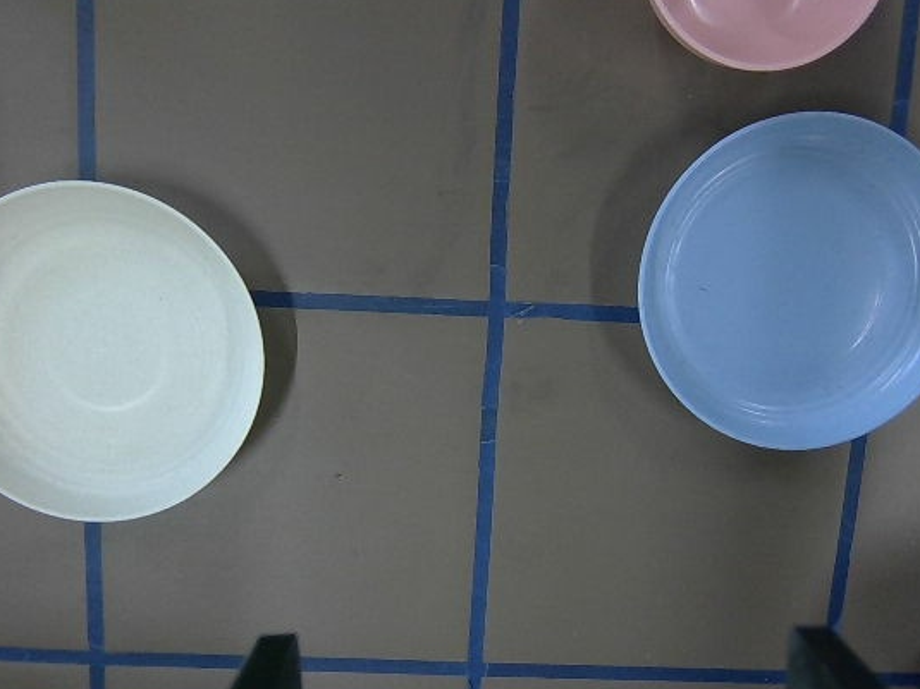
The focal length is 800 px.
(1) Is the pink plate @ column 757, row 9 on the gripper's right or left side?
Solution: Right
(2) Is the blue plate @ column 803, row 292 inside 8 in of the manipulator's finger tips? (Y/N)
Solution: N
(3) how far in front of the tool tip is the pink plate @ column 757, row 9, along the approach
Answer in inches. A rough figure will do.
Solution: 13 in
